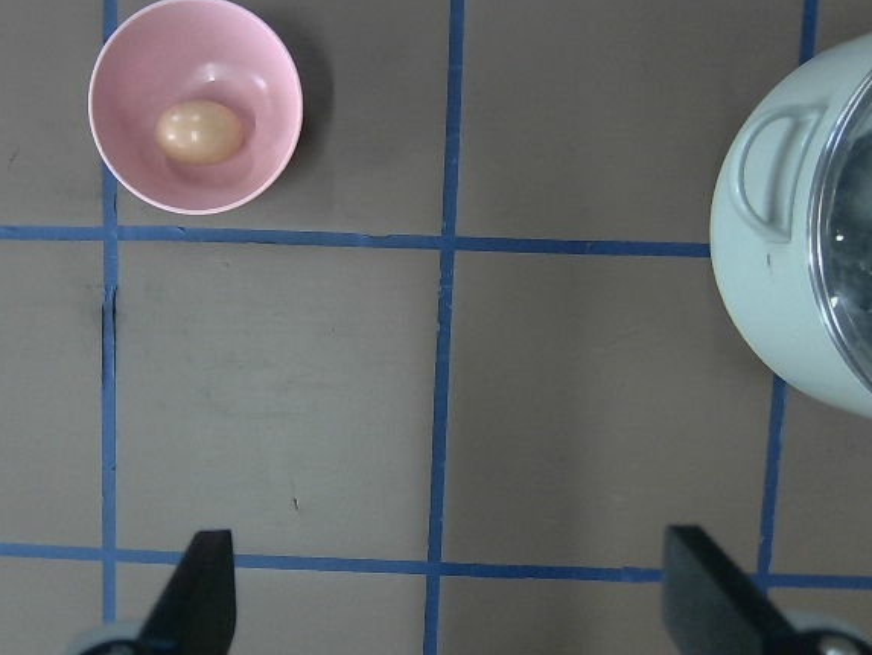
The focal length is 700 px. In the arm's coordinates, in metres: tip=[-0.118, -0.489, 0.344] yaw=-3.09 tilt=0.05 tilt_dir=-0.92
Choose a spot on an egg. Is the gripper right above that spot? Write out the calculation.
Egg: pixel (197, 133)
Spot straight below the gripper: (419, 339)
Error right in the picture ~ -0.145 m
Error up in the picture ~ 0.143 m
Picture right, in the arm's axes = (cos(yaw), sin(yaw)) = (cos(-3.09), sin(-3.09)) = (-0.999, -0.052)
Picture up, in the arm's axes = (-sin(yaw), cos(yaw)) = (0.052, -0.999)
Move = error right * picture right + error up * picture up = -0.145 * (-0.999, -0.052) + 0.143 * (0.052, -0.999) = (0.152, -0.135) m
Goal = tip + move = (-0.118, -0.489) + (0.152, -0.135) = (0.034, -0.624) m
Distance to move = sqrt(0.152**2 + (-0.135)**2) = 0.203 m
Lined up (within 0.02 m)? 0.203 >= 0.02, so no
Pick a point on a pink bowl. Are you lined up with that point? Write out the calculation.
Pink bowl: pixel (190, 46)
Spot straight below the gripper: (419, 339)
Error right in the picture ~ -0.151 m
Error up in the picture ~ 0.201 m
Picture right, in the arm's axes = (cos(yaw), sin(yaw)) = (cos(-3.09), sin(-3.09)) = (-0.999, -0.052)
Picture up, in the arm's axes = (-sin(yaw), cos(yaw)) = (0.052, -0.999)
Move = error right * picture right + error up * picture up = -0.151 * (-0.999, -0.052) + 0.201 * (0.052, -0.999) = (0.161, -0.193) m
Goal = tip + move = (-0.118, -0.489) + (0.161, -0.193) = (0.043, -0.682) m
Distance to move = sqrt(0.161**2 + (-0.193)**2) = 0.251 m
Lined up (within 0.02 m)? 0.251 >= 0.02, so no
